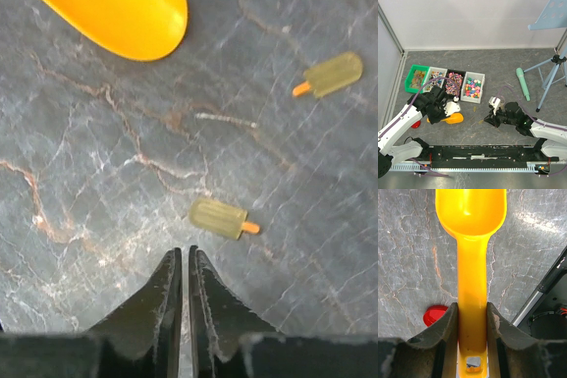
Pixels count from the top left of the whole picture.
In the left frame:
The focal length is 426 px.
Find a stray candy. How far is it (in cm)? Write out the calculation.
Pixel: (219, 218)
Endpoints: (190, 208), (259, 232)
Span in the image = sqrt((259 - 190)^2 + (232 - 208)^2) = 73 px
Real span: about 3.7 cm
Depth = focal length * real span / span in the image = 426 * 3.7 / 73 = 21.6 cm
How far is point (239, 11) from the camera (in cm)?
23.4
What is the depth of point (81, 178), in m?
0.234
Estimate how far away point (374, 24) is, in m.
0.216
